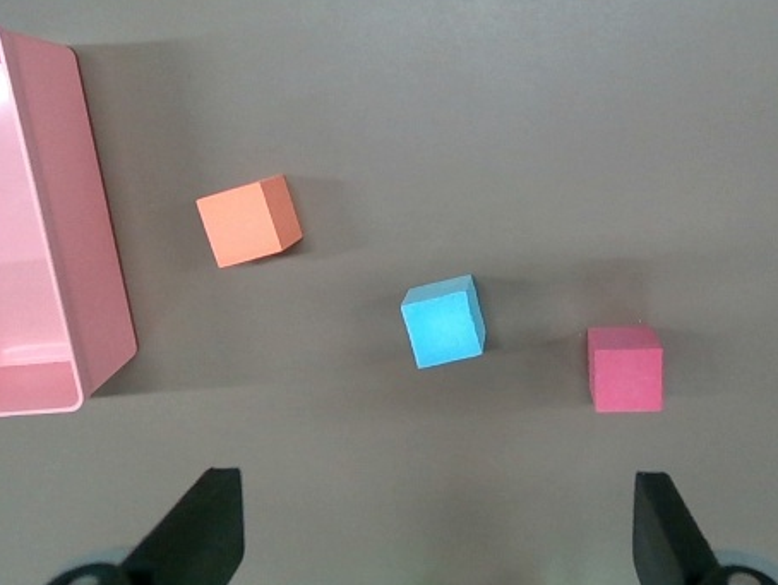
(1) A tool is carried from the small orange foam cube at pixel (251, 223) straight over to the red block at pixel (624, 355). Does it head right or left in the picture?
Solution: right
(2) To set a cup down right next to the pink bin at pixel (29, 321), which side of the image should it go on, right or left?
Solution: left
(3) To stack the small orange foam cube at pixel (251, 223) on top of the red block at pixel (624, 355), which way across the picture must the small orange foam cube at pixel (251, 223) be moved, right or left?
Solution: right
